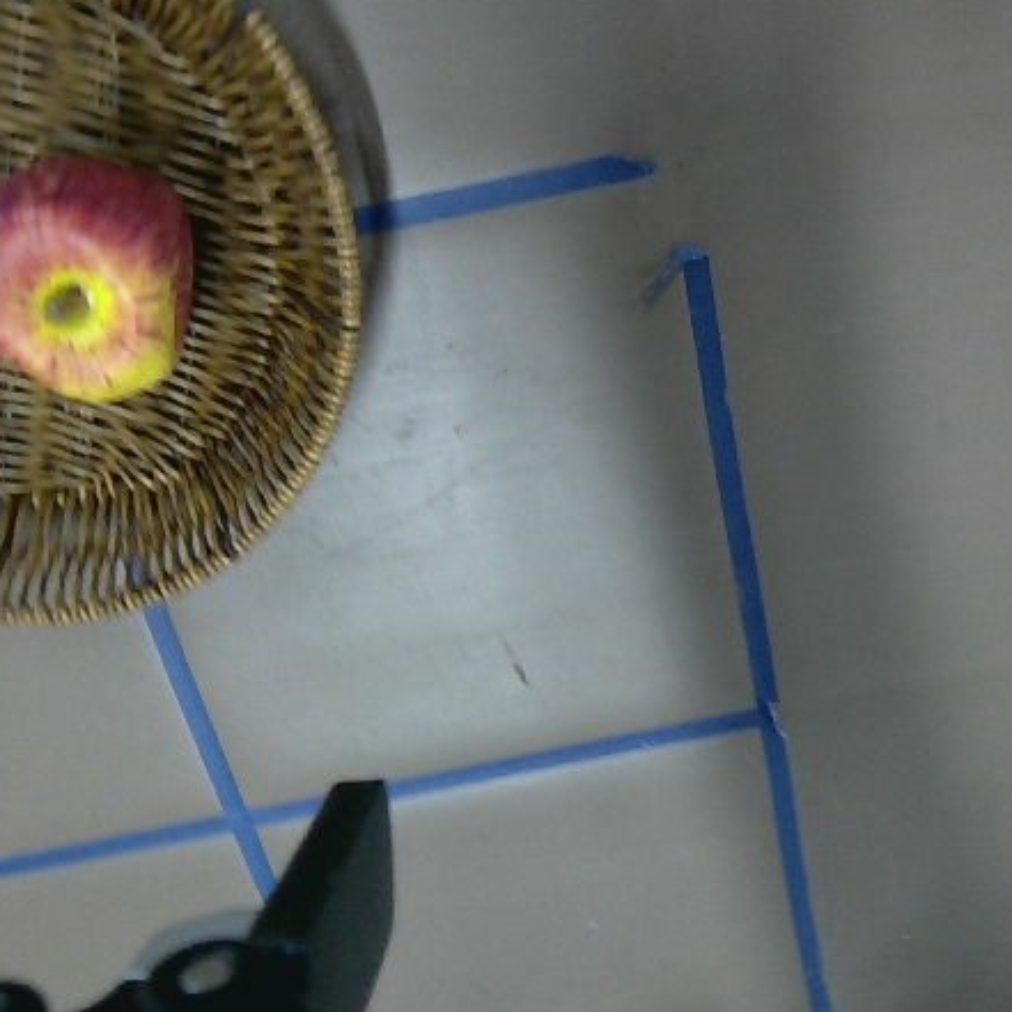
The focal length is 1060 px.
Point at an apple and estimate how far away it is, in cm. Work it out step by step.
Position in the image: (76, 276)
Edge pixels: (51, 388), (108, 161)
Span in pixels = sqrt((108 - 51)^2 + (388 - 161)^2) = 234 px
True span: about 7.0 cm
Distance from the camera = focal length * true span / span in pixels = 1060 * 7.0 / 234 = 31.7 cm
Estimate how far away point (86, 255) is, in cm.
30.3
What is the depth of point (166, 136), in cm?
35.5
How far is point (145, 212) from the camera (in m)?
0.31
